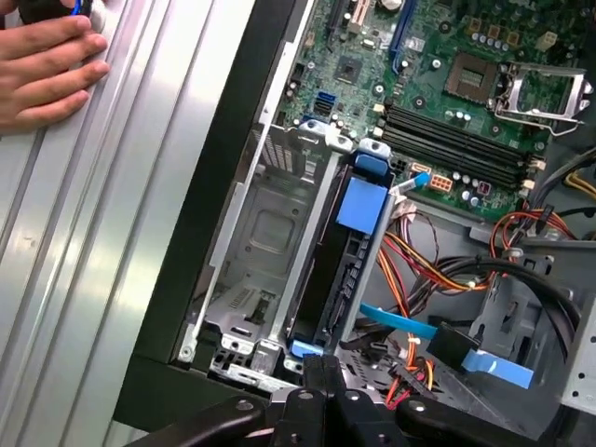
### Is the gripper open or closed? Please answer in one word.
Closed

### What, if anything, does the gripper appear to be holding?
The gripper does not appear to be holding anything.

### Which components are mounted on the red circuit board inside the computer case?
The circuit board is green, not red.

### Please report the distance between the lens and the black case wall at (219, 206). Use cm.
18.1

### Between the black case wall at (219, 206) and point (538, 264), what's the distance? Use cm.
26.7

